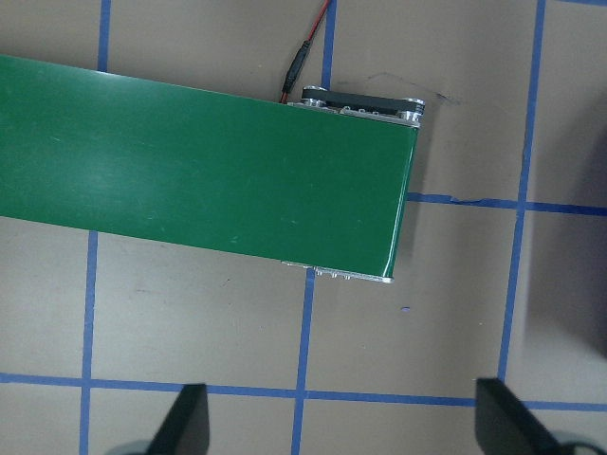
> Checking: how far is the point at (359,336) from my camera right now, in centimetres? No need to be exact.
51 centimetres
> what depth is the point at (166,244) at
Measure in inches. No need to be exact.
19 inches
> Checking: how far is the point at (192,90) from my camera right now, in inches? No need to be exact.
16 inches
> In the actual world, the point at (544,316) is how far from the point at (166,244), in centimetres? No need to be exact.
45 centimetres
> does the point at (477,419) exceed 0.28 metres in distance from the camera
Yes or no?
no
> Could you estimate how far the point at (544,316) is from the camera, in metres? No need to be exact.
0.52 metres
